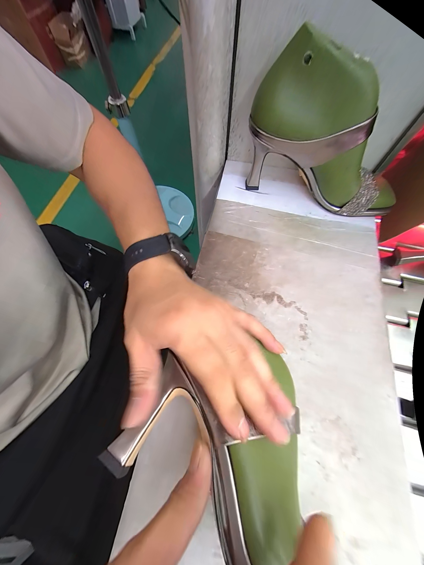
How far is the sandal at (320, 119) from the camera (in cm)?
24.1
